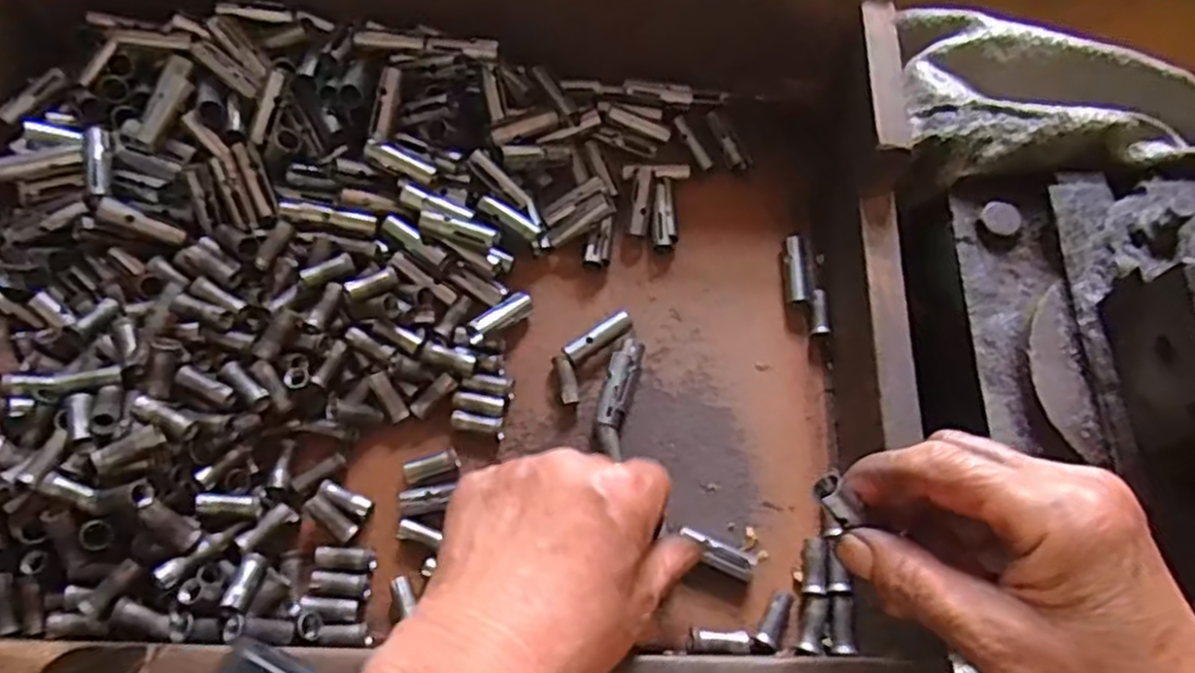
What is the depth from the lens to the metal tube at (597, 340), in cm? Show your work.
Edges: (567, 358), (630, 317)
Real span across the line of sight ≈ 3.8 cm
Span in the image = √((630 − 567)² + (358 − 317)²) = 75 px
Focal length ≈ 760 px
Depth = focal length × real span ÷ span in the image = 760 × 3.8 ÷ 75 = 38.5 cm
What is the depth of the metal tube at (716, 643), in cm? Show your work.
Edges: (689, 640), (752, 642)
Real span across the line of sight ≈ 2.8 cm
Span in the image = √((752 − 689)² + (642 − 640)²) = 63 px
Depth = focal length × real span ÷ span in the image = 760 × 2.8 ÷ 63 = 33.8 cm
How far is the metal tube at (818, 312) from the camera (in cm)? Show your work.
Edges: (819, 287), (819, 336)
Real span across the line of sight ≈ 2.5 cm
Span in the image = 336 − 287 = 49 px
Depth = focal length × real span ÷ span in the image = 760 × 2.5 ÷ 49 = 38.8 cm
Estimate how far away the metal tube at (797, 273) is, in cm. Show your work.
Edges: (795, 234), (802, 303)
Real span across the line of sight ≈ 3.7 cm
Span in the image = √((802 − 795)² + (303 − 234)²) = 69 px
Depth = focal length × real span ÷ span in the image = 760 × 3.7 ÷ 69 = 40.8 cm
